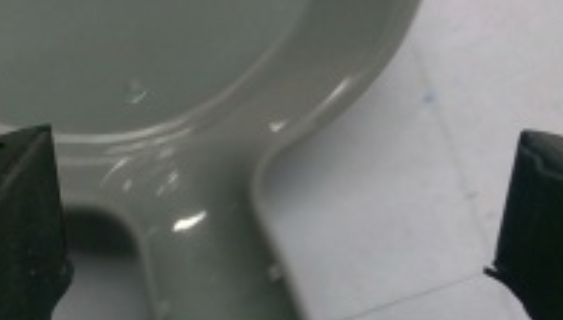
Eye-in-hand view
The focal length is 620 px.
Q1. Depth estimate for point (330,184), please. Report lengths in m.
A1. 0.163 meters

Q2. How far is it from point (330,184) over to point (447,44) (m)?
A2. 0.055 meters

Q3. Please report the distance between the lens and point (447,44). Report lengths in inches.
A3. 7.2 inches

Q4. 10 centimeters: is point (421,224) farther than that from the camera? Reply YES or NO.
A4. YES

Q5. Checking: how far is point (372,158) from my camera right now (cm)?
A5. 16.7 centimeters

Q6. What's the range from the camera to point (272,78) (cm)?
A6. 16.8 centimeters

